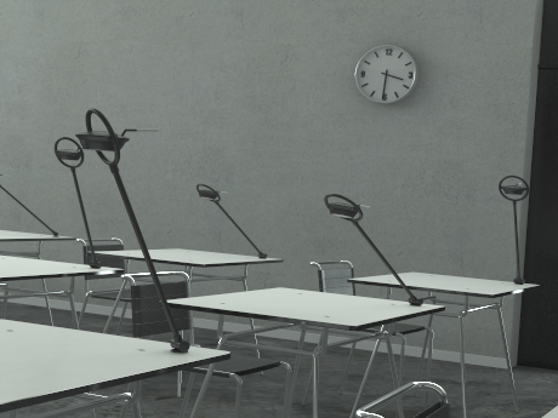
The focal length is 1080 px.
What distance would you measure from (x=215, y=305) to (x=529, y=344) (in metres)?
4.07

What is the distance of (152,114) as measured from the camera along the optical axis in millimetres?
8186

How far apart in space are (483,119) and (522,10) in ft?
2.52

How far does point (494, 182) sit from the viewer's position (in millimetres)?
7009

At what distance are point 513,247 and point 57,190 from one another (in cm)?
364

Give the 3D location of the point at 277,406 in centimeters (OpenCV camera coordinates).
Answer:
(-1, 95, 532)

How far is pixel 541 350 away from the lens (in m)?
7.09

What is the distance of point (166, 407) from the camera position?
202 inches

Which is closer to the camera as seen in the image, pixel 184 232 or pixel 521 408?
pixel 521 408

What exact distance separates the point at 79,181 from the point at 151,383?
3109 millimetres

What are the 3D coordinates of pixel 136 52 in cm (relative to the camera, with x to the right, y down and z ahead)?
(-110, -121, 828)

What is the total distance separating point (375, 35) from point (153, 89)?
183 cm

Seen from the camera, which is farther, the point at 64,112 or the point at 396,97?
the point at 64,112

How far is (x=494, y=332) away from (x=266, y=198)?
1.88m

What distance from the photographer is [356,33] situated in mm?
7481

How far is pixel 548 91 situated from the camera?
7.08 meters

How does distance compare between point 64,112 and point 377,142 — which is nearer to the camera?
point 377,142

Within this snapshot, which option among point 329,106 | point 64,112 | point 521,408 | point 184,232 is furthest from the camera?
point 64,112

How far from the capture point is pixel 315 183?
7571mm

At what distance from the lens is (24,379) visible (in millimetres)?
2100

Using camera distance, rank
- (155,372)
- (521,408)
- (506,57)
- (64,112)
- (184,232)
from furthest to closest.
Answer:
(64,112) > (184,232) > (506,57) > (521,408) > (155,372)

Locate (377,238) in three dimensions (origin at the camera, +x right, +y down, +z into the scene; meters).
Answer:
(0.68, 0.20, 7.36)

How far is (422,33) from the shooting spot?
7266 millimetres
